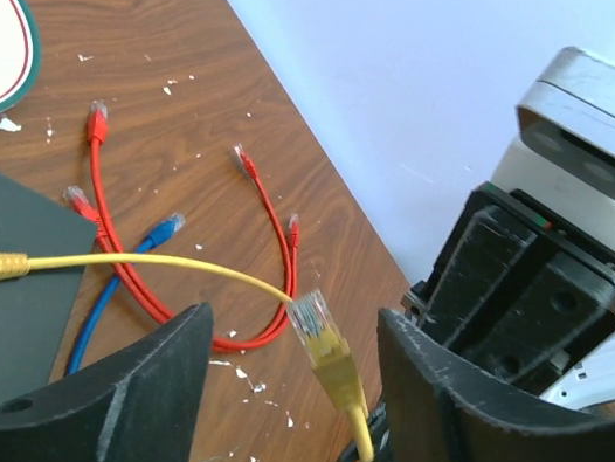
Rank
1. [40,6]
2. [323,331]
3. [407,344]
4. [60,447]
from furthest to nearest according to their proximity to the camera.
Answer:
[40,6] → [323,331] → [407,344] → [60,447]

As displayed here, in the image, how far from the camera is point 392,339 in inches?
4.53

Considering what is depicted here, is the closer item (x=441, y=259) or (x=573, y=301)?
(x=573, y=301)

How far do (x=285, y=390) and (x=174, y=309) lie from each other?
0.137 m

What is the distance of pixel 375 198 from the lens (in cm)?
80.1

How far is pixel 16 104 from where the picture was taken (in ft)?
1.092

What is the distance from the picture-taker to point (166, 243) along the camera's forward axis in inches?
15.31

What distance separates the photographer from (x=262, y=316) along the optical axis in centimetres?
44.5

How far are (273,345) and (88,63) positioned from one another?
0.306 metres

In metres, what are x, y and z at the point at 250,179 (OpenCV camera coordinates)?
(-0.065, -0.059, 0.531)

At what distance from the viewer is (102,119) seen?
1.233 feet

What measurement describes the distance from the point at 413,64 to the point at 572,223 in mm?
594

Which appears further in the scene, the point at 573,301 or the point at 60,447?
the point at 573,301

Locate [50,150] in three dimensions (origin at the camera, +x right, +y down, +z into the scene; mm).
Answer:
(-189, -59, 338)

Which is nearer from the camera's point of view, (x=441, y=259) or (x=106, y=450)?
(x=106, y=450)

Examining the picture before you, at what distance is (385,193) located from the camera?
2.600 ft

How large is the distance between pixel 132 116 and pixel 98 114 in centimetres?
4.8

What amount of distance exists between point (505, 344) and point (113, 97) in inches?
15.19

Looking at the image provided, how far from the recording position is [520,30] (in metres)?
0.634

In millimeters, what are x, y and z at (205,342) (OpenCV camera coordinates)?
(-31, 33, 137)

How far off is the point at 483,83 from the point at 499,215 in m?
0.583

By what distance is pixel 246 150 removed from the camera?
0.552 meters

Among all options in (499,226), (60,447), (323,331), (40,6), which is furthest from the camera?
(40,6)
